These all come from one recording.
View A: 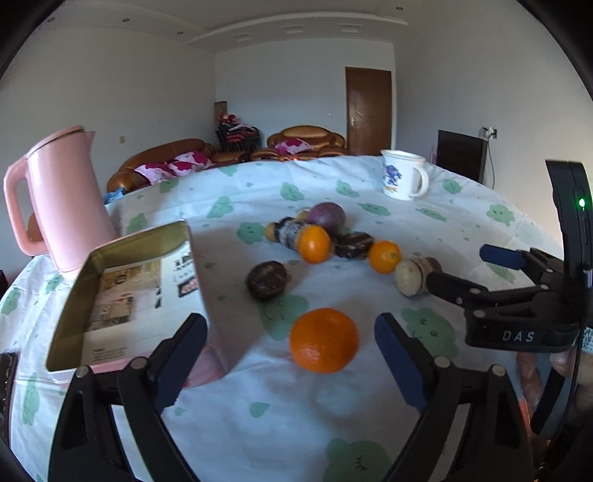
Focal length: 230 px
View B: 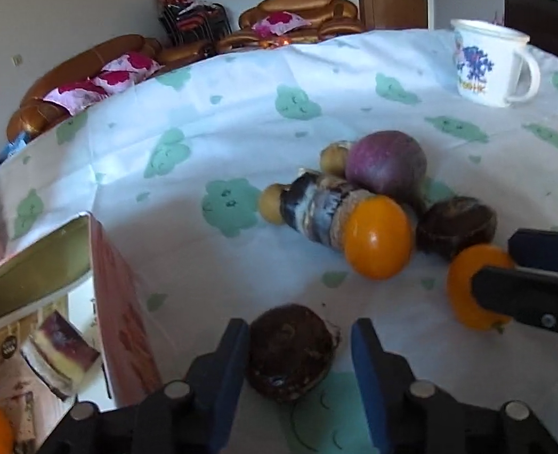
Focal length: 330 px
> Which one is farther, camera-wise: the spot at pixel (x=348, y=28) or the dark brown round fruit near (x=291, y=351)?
spot at pixel (x=348, y=28)
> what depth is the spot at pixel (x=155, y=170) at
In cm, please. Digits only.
29.1
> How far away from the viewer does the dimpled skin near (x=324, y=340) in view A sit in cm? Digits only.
12.8
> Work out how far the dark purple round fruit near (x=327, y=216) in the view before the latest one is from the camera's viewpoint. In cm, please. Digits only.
27.1
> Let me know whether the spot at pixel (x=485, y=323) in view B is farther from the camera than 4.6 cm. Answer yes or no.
yes
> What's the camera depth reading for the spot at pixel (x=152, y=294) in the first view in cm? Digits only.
21.1
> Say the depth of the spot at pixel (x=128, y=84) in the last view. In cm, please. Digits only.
220.1
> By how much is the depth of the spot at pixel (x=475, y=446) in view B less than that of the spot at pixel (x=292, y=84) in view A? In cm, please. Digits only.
332.8
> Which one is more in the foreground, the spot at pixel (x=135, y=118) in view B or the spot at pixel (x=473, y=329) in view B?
spot at pixel (x=473, y=329) in view B
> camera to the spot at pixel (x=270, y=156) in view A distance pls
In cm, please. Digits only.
323.1
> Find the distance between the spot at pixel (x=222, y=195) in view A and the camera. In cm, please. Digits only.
42.1
